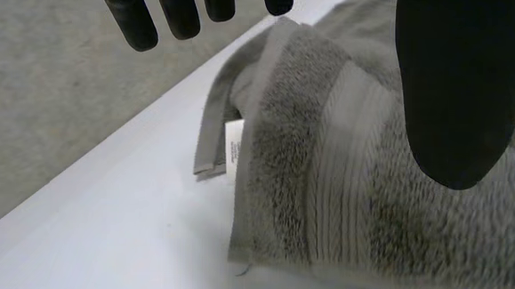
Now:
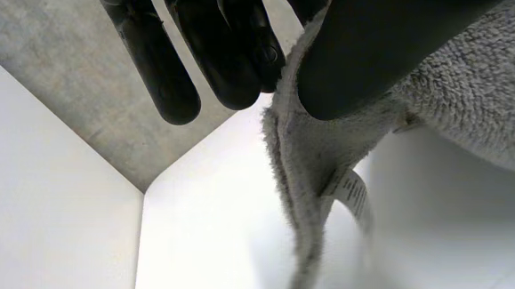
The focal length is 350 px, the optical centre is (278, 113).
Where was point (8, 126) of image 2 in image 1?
out of view
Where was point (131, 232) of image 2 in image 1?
out of view
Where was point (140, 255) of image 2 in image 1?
out of view
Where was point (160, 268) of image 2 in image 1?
out of view
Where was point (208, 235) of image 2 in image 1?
out of view
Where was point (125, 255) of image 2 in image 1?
out of view
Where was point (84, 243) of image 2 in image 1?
out of view
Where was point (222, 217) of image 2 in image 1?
out of view
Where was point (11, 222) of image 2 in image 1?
out of view
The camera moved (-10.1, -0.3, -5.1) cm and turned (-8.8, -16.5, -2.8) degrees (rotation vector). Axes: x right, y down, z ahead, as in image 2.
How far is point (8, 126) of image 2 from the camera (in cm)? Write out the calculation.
In image 1: out of view, so can't triangulate
Estimated depth ~ 47.7 cm
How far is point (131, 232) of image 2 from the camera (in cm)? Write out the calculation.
In image 1: out of view, so can't triangulate
Estimated depth ~ 53.5 cm
